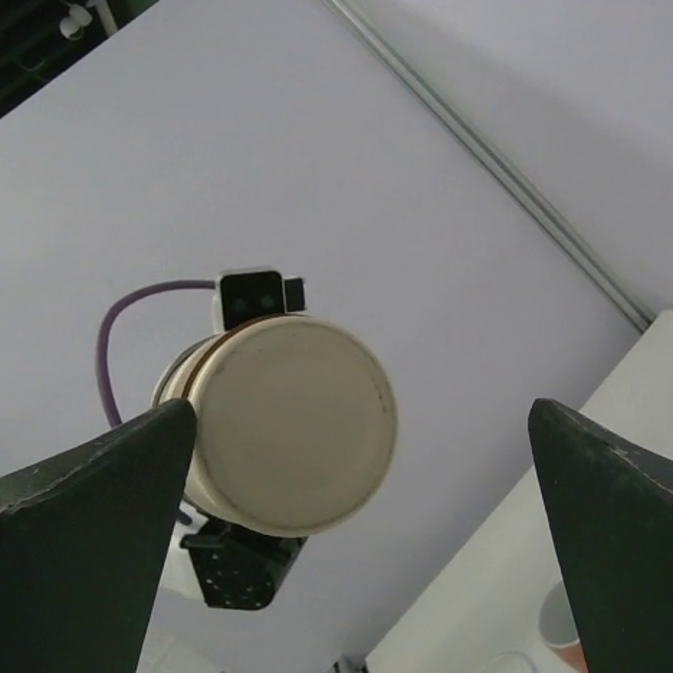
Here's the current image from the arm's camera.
How far is the brown cup laterally from where the fingertips are (centimetres)? Reply in plain English.
Best guess: 14.5 cm right.
what's the forward distance to the brown cup from the fingertips along the gripper's axis
Use centimetres. Reply in plain English.
Approx. 2.7 cm.
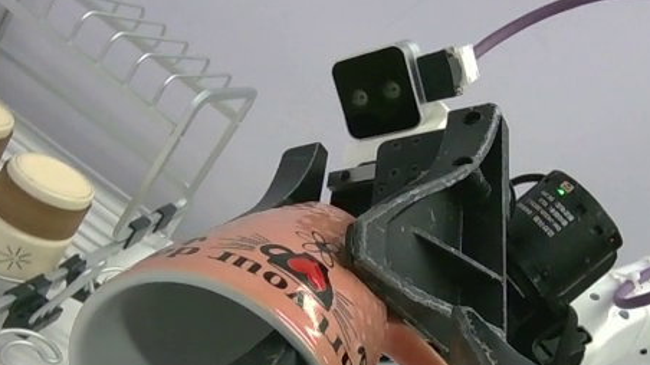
How far is the brown cup near <171, 321> laterally from where the fingertips are (centimetres)? Reply in plain English.
Best guess: 5.5 cm left.
